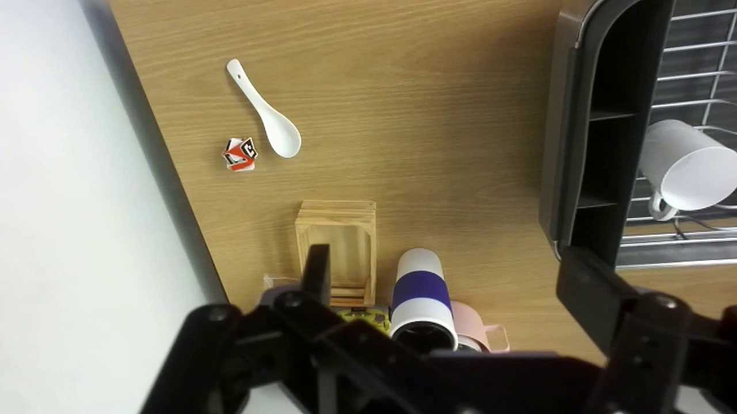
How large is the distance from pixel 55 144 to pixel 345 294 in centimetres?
45.1

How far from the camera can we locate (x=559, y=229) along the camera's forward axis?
475 millimetres

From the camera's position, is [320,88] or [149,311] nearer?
[320,88]

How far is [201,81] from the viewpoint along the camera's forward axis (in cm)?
54.5

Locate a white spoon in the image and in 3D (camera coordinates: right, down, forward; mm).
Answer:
(268,115), at (-130, -122, 550)

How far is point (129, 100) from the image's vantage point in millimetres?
647

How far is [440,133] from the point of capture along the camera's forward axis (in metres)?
0.568

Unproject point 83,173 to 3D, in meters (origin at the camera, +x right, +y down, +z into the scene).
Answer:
(-0.384, -0.048, 0.571)

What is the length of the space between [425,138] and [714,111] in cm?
32.9

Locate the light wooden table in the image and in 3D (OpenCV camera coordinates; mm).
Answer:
(431,115), at (83, -123, 555)

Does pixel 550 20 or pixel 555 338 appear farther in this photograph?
pixel 555 338

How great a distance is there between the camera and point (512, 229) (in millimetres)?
642

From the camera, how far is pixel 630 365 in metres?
0.084

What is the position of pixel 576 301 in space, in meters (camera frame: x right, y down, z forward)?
(0.073, 0.032, 0.148)

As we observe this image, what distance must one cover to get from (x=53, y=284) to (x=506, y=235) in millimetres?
620

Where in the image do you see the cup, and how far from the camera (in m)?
(691, 167), 0.425 m

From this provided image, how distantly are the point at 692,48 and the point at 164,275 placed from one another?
2.646 feet

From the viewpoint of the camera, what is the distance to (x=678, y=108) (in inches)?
19.01

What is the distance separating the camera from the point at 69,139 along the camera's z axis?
55.0cm

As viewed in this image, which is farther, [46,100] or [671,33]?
[46,100]
